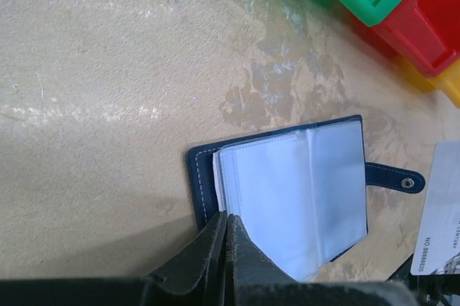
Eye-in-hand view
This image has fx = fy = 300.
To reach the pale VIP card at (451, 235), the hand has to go right.
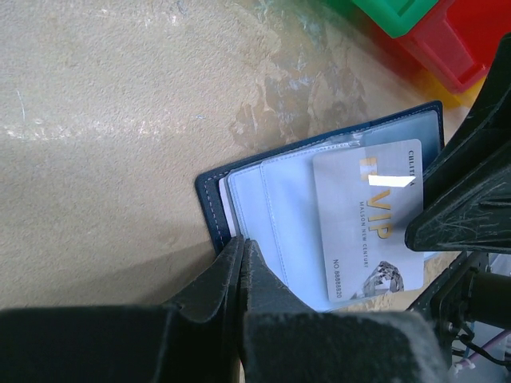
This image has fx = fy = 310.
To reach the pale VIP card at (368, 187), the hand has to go right.
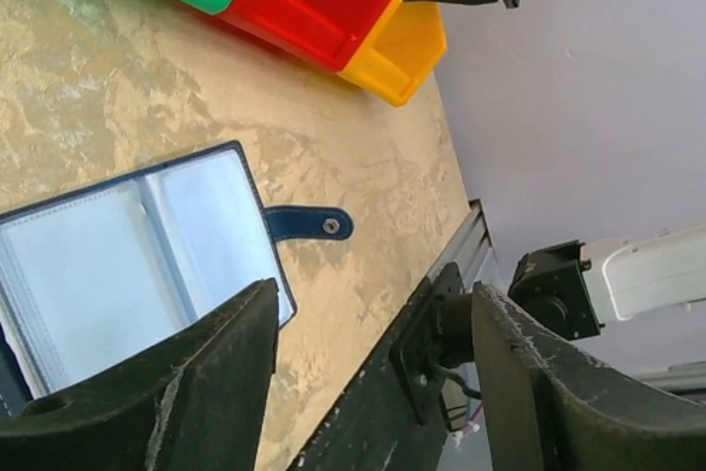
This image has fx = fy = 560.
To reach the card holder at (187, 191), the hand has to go left.
